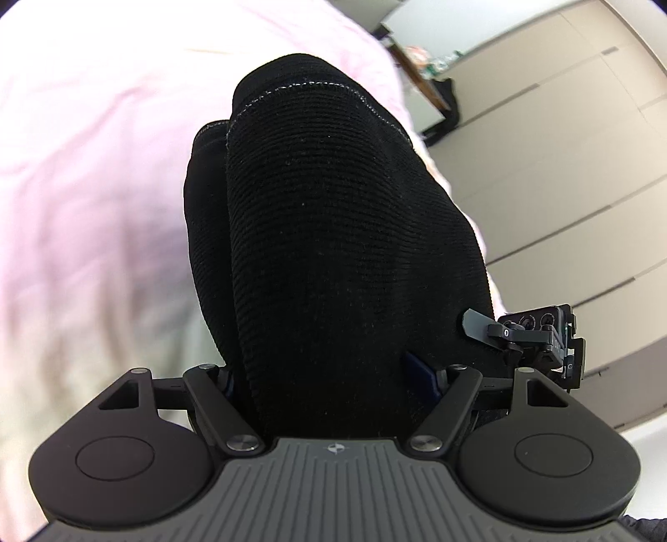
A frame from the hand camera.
- Can you tell me which is farther away, the black ribbed pants at pixel (333, 208) or the pink bedsheet at pixel (84, 166)?
- The pink bedsheet.
- Please determine how far apart the pink bedsheet at pixel (84, 166) and the black ribbed pants at pixel (333, 208) are.
- 27.6 cm.
- How far does pixel (425, 131) lie from the point of view of this shot?
- 178.6 cm.
